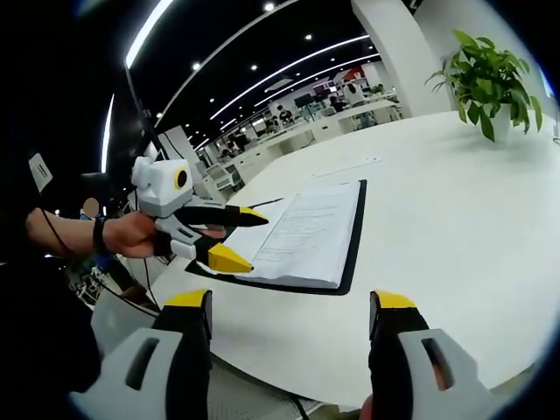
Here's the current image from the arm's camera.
Comparing how far the spot at pixel 269,313 and the spot at pixel 188,130 are from the camera, the farther is the spot at pixel 188,130.
Depth comparison of the spot at pixel 328,306 and the spot at pixel 322,169: the farther is the spot at pixel 322,169.
Depth comparison of the spot at pixel 227,173 and the spot at pixel 220,133: the farther is the spot at pixel 220,133.
The spot at pixel 405,114 has a depth from the camera of 7 feet.
